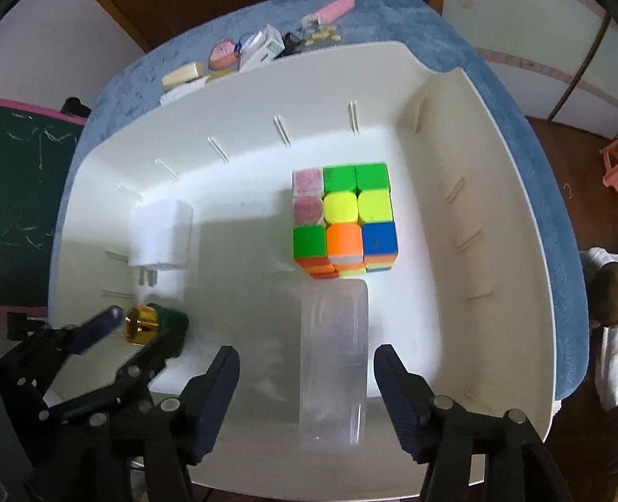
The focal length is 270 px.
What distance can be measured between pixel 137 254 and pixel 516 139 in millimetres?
351

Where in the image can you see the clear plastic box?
(334, 356)

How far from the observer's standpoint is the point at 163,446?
0.050m

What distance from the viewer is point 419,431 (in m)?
0.062

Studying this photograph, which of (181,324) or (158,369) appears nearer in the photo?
(158,369)

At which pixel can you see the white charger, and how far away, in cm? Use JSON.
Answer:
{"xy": [159, 234], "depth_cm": 18.9}

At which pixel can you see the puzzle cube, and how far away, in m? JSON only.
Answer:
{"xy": [344, 216], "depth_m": 0.135}

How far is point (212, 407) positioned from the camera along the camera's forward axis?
0.074 metres

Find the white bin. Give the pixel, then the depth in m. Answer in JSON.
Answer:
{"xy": [469, 156], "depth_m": 0.132}

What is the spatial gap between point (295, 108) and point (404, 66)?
85 millimetres

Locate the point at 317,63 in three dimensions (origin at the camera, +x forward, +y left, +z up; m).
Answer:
(0.141, -0.005, 0.121)

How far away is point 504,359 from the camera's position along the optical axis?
111 mm

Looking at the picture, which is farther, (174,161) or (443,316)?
(174,161)

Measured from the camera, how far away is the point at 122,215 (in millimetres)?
222

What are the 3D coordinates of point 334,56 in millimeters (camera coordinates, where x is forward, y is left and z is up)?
(136, -16, 124)

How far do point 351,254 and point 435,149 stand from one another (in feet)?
0.403

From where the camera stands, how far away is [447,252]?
0.555 ft

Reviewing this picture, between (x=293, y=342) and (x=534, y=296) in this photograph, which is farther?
(x=293, y=342)

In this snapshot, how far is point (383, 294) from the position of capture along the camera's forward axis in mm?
172

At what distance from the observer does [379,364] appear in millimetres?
101

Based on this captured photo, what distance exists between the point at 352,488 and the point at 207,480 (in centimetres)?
7.0
